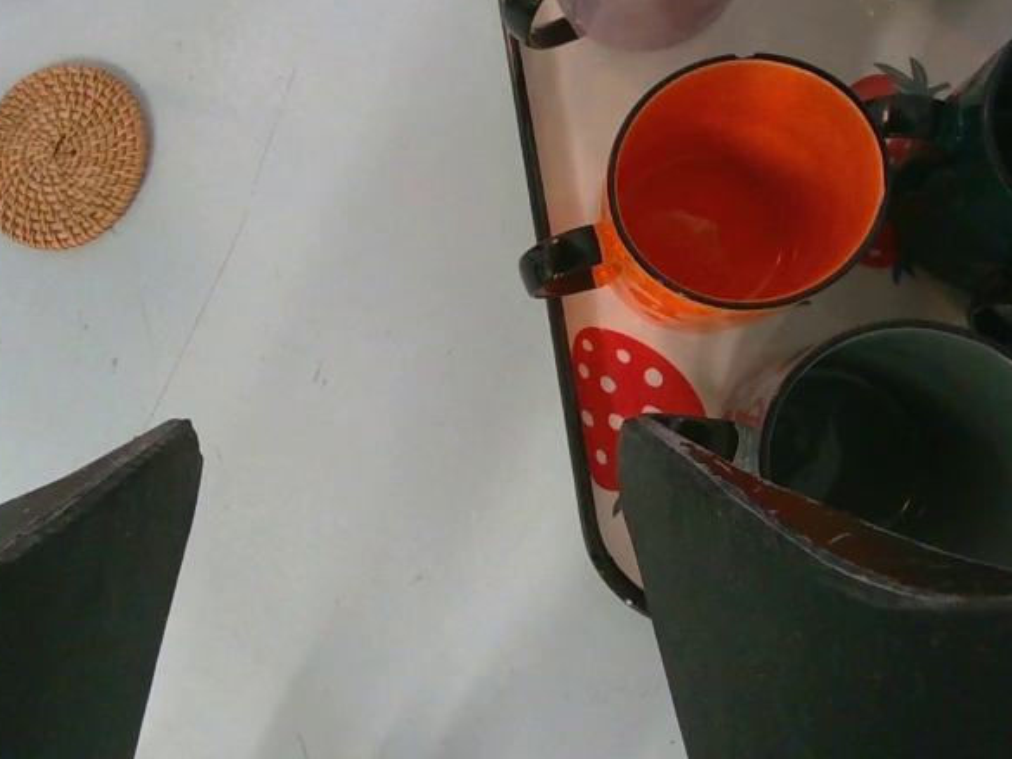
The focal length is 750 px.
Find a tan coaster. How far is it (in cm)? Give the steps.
Pixel: (64, 140)
Endpoints: (62, 66), (62, 248)
Span in pixels = 248 − 66 = 182 px
Real span ≈ 9.9 cm
Depth = focal length × real span ÷ span in pixels = 750 × 9.9 ÷ 182 = 40.8 cm
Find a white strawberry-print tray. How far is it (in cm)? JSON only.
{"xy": [827, 11], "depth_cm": 33.0}
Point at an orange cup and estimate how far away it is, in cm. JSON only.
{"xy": [746, 170], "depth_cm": 30.9}
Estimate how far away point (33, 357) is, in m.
0.381
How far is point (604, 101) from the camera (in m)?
0.339
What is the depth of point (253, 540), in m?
0.351
